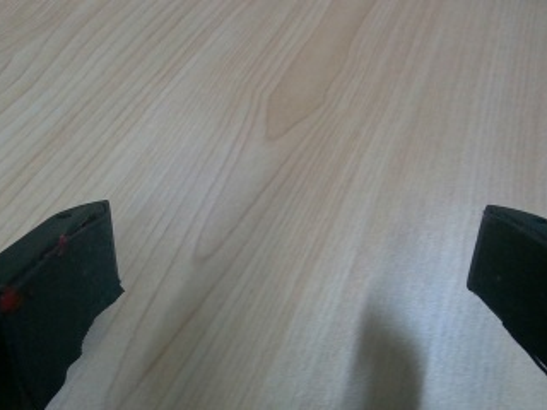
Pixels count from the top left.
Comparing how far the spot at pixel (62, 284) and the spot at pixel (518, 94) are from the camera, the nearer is the spot at pixel (62, 284).
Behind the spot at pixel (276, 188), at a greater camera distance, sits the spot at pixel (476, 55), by 49 millimetres.
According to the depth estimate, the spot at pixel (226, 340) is 108 millimetres from the camera.
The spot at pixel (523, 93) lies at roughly 173 millimetres from the camera.
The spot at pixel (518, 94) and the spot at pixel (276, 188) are 124 millimetres apart.
